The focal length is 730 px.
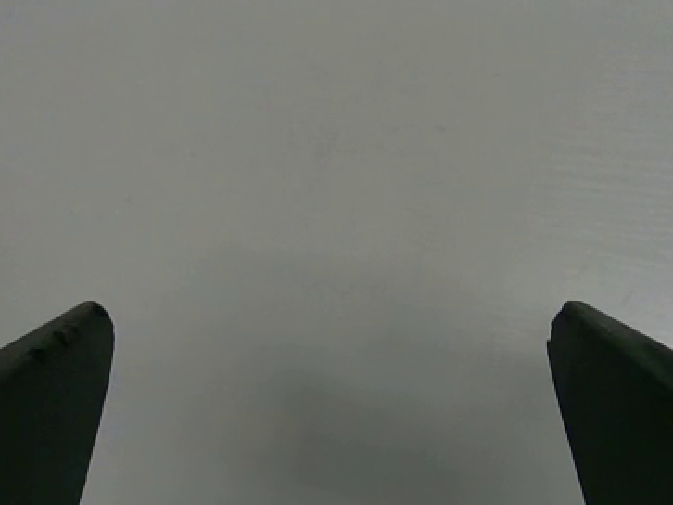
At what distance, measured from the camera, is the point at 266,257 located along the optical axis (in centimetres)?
30.1

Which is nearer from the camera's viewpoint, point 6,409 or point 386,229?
point 6,409

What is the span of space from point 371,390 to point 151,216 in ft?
0.402

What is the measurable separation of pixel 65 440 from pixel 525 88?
8.70 inches

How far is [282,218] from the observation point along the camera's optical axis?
302 millimetres

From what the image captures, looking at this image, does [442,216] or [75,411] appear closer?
[75,411]

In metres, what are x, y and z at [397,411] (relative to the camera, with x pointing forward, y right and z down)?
(0.276, 0.023, 0.059)

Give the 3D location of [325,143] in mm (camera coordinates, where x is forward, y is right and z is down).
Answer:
(303, -5, -45)

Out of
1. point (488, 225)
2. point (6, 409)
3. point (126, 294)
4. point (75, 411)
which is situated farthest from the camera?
point (126, 294)

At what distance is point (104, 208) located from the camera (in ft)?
1.070

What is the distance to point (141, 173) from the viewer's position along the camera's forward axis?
0.324m

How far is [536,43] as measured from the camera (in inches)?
11.22

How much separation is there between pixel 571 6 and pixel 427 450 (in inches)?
7.11

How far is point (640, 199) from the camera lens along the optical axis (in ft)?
0.869

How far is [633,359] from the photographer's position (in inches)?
4.30

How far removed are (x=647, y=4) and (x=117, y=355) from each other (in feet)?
0.845

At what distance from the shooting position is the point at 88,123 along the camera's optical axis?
33.6cm

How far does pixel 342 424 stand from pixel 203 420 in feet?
0.189

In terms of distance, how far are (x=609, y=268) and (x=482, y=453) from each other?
0.265 ft

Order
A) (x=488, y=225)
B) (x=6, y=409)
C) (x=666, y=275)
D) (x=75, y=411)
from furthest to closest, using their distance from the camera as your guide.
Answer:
1. (x=488, y=225)
2. (x=666, y=275)
3. (x=75, y=411)
4. (x=6, y=409)

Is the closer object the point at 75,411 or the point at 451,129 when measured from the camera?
the point at 75,411

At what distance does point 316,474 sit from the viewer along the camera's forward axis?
0.921 feet

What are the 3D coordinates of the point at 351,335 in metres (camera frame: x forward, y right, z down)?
(0.286, 0.006, 0.032)
